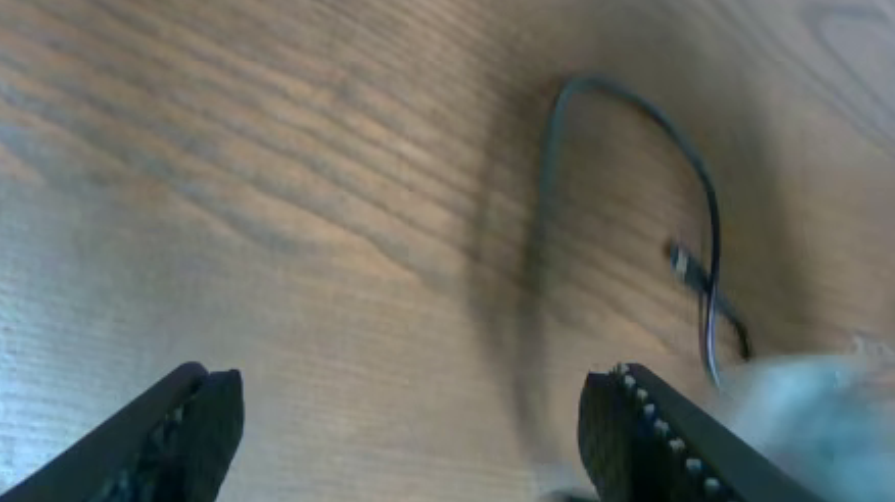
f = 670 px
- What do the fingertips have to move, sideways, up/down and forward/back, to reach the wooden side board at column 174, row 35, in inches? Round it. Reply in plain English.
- 4 in to the left, 0 in up and 7 in forward from the fingertips.
